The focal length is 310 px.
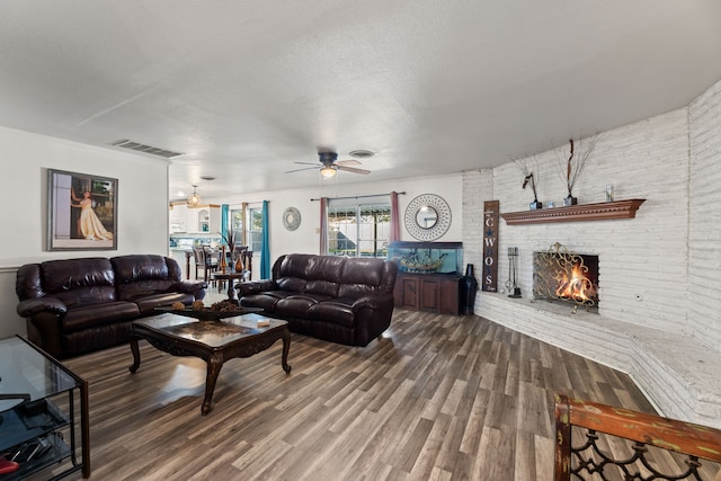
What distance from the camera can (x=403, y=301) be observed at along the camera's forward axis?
18.2ft

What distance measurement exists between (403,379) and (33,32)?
11.3 feet

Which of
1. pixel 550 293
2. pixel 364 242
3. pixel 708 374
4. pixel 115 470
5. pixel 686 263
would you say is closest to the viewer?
pixel 115 470

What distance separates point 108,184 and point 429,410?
4.87m

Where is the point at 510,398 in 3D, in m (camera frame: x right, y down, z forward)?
(1.18, 1.23, 2.45)

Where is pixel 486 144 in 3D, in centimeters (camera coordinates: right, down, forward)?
(158, -121, 395)

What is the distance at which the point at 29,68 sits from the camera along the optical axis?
7.11 ft

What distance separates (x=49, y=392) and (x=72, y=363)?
1.79 meters

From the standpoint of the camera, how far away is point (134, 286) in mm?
4094

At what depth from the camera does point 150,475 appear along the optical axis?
63.7 inches

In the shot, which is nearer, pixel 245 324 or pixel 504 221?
pixel 245 324

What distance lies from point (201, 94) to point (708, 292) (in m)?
4.39

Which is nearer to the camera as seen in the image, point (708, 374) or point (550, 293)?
point (708, 374)

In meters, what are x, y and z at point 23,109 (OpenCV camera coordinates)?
(-3.14, -1.21, 2.91)

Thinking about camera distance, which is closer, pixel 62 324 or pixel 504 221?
pixel 62 324

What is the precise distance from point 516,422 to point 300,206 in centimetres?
632

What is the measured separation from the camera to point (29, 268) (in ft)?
11.1

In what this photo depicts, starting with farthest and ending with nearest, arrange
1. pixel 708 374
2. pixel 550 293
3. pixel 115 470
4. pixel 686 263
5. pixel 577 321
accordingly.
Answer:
pixel 550 293, pixel 577 321, pixel 686 263, pixel 708 374, pixel 115 470

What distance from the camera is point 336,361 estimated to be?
3.14 meters

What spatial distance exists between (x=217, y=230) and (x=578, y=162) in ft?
28.6

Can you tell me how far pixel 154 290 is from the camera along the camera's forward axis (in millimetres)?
4207

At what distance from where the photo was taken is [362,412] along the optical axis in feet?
7.32

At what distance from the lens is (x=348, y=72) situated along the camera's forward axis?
2203mm
